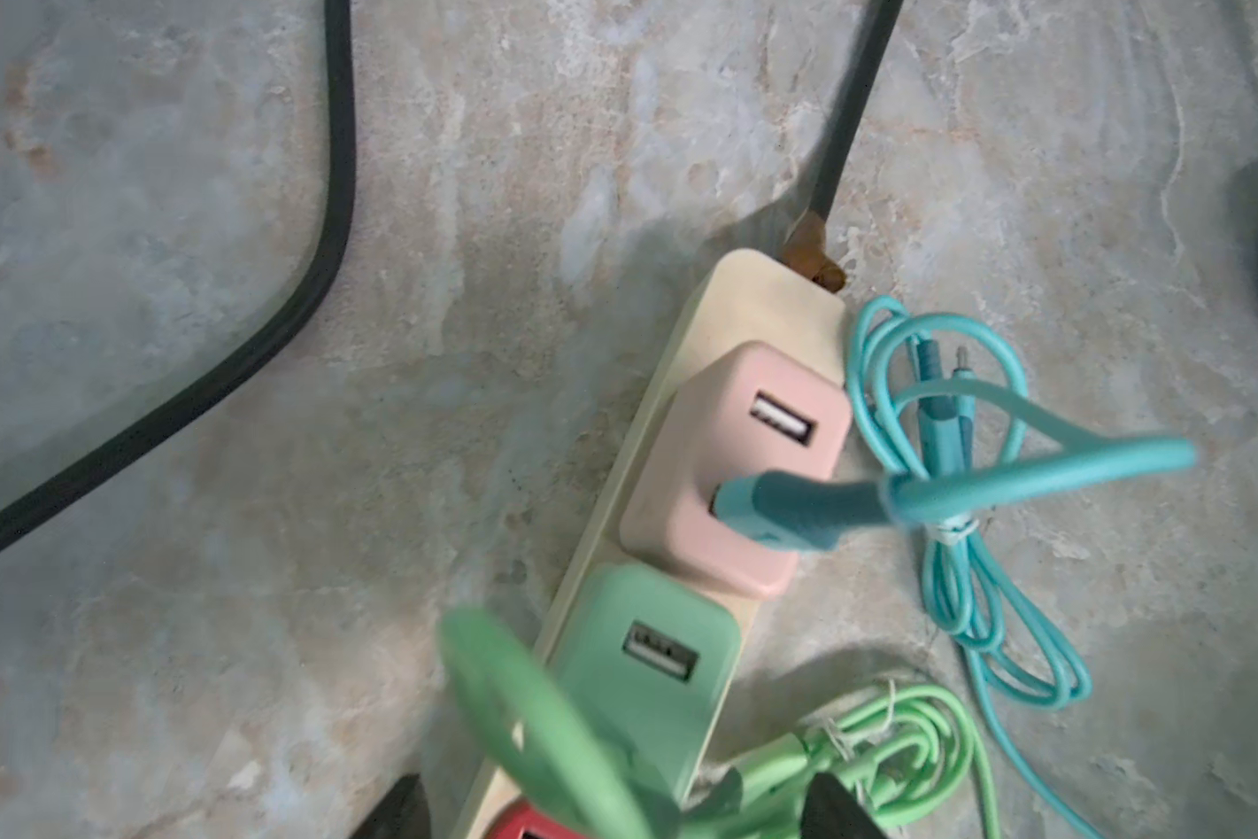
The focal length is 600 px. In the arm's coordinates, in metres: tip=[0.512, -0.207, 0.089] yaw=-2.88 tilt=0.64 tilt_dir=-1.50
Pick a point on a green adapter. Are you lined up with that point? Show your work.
Green adapter: pixel (652, 668)
Where the gripper would land if lowered straight down: (577, 691)
Offset right in the image ≈ 0.011 m
Offset up in the image ≈ 0.015 m
Image right, in the arm's axes = (cos(yaw), sin(yaw)) = (cos(-2.88), sin(-2.88)) = (-0.966, -0.259)
Image up, in the arm's axes = (-sin(yaw), cos(yaw)) = (0.259, -0.966)
Move = offset right · image right + offset up · image up = 0.011 · (-0.966, -0.259) + 0.015 · (0.259, -0.966) = (-0.007, -0.017) m
New position = tip + move = (0.512, -0.207) + (-0.007, -0.017) = (0.505, -0.224) m
Distance to move = √((-0.007)² + (-0.017)²) = 0.018 m
Lined up (within 0.02 m)? 0.018 < 0.02, so yes
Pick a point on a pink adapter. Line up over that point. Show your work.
Pink adapter: pixel (734, 466)
Where the gripper would land if lowered straight down: (577, 691)
Offset right in the image ≈ 0.027 m
Offset up in the image ≈ 0.053 m
Image right, in the arm's axes = (cos(yaw), sin(yaw)) = (cos(-2.88), sin(-2.88)) = (-0.966, -0.259)
Image up, in the arm's axes = (-sin(yaw), cos(yaw)) = (0.259, -0.966)
Move = offset right · image right + offset up · image up = 0.027 · (-0.966, -0.259) + 0.053 · (0.259, -0.966) = (-0.012, -0.058) m
New position = tip + move = (0.512, -0.207) + (-0.012, -0.058) = (0.500, -0.265) m
Distance to move = √((-0.012)² + (-0.058)²) = 0.059 m
Lined up before moving (within 0.02 m)? 0.059 ≥ 0.02, so no
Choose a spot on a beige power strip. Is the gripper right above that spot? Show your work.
Beige power strip: pixel (752, 300)
Where the gripper would land if lowered straight down: (577, 691)
Offset right in the image ≈ 0.046 m
Offset up in the image ≈ 0.103 m
Image right, in the arm's axes = (cos(yaw), sin(yaw)) = (cos(-2.88), sin(-2.88)) = (-0.966, -0.259)
Image up, in the arm's axes = (-sin(yaw), cos(yaw)) = (0.259, -0.966)
Move = offset right · image right + offset up · image up = 0.046 · (-0.966, -0.259) + 0.103 · (0.259, -0.966) = (-0.018, -0.111) m
New position = tip + move = (0.512, -0.207) + (-0.018, -0.111) = (0.494, -0.318) m
Distance to move = √((-0.018)² + (-0.111)²) = 0.112 m
Lined up (within 0.02 m)? 0.112 ≥ 0.02, so no
